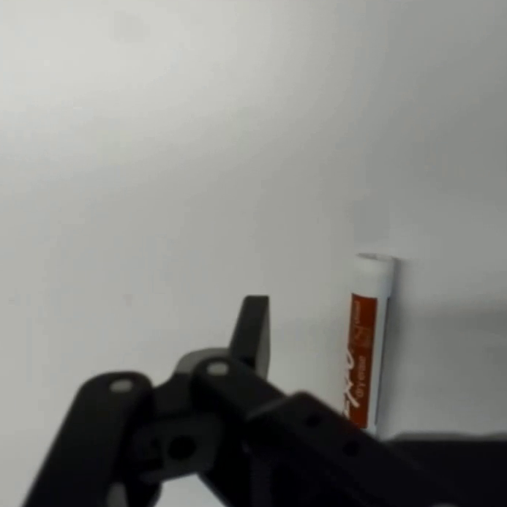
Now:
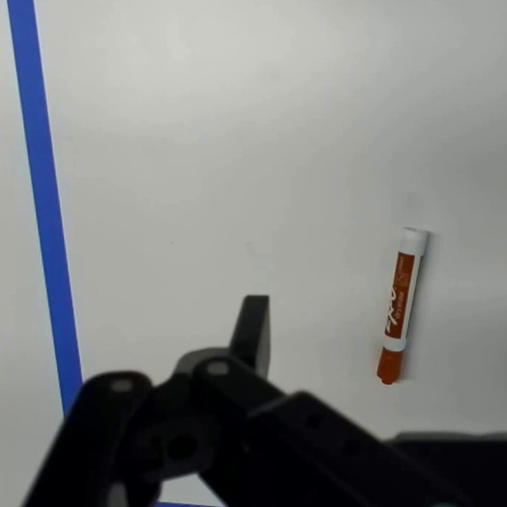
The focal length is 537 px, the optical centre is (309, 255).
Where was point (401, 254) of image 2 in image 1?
[356, 298]
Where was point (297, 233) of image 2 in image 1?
[198, 273]
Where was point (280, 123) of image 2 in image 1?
[158, 106]
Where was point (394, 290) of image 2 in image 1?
[351, 354]
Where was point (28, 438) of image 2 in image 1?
out of view
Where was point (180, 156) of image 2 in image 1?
[13, 168]
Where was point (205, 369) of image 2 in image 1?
on the gripper
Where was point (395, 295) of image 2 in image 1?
[353, 362]
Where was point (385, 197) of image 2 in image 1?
[327, 210]
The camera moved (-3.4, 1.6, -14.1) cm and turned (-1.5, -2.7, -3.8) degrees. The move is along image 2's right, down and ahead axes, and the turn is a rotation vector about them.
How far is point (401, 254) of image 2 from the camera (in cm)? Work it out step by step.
In image 1: (356, 298)
Lens distortion: small
Corrected for the turn = (356, 298) rotated by (1.5, 2.7, 3.8) degrees = (379, 288)
Shift in y = 288 - 254 = 34 px
Pixels from centre = 288 - 255 = 33 px
Depth = (focal length · move down - pixels from centre · move ahead) / shift = (537 · 1.6 - 33 · (-14.1)) / 34 = (859.2 - (-465.3)) / 34 = 1324.5 / 34 = 39.0 cm
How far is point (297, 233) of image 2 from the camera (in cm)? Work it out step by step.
In image 1: (198, 273)
Lens distortion: small
Corrected for the turn = (198, 273) rotated by (1.5, 2.7, 3.8) degrees = (224, 252)
Shift in x = 224 - 297 = -73 px
Pixels from centre = 224 - 309 = -85 px
Depth = (focal length · move right - pixels from centre · move ahead) / shift = (537 · (-3.4) - (-85) · (-14.1)) / (-73) = (-1825.8 - 1198.5) / (-73) = -3024.3 / (-73) = 41.4 cm
